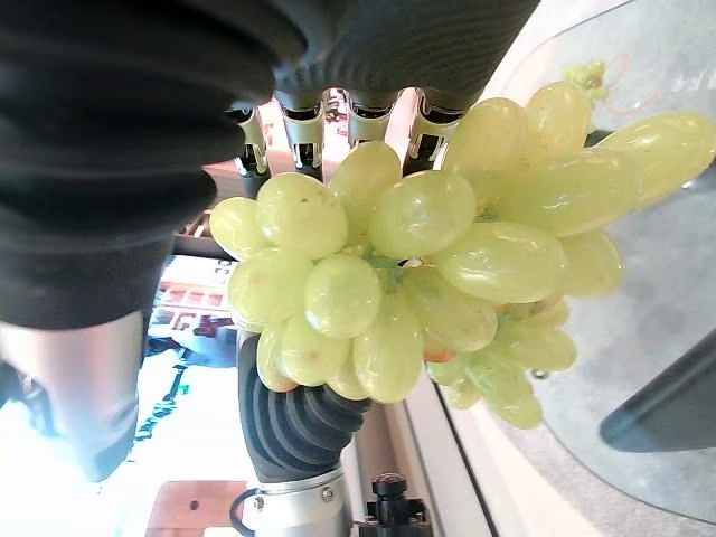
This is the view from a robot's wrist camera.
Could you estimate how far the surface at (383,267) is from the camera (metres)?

The distance between the lens and the surface at (383,267) is 0.107 m.

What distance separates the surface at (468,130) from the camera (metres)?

The surface at (468,130) sits 0.096 m from the camera.

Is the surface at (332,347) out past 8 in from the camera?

No.

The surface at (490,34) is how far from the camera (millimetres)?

In this image, the depth of the surface at (490,34) is roughly 76 mm.

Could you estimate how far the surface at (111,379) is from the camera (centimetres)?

The distance between the lens and the surface at (111,379) is 8.2 cm.

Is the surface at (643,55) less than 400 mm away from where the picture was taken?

No.

